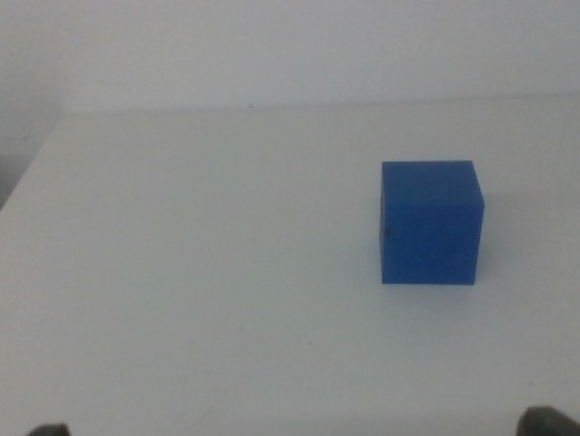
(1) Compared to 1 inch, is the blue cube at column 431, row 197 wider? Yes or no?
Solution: Yes
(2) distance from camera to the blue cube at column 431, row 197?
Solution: Roughly 354 millimeters
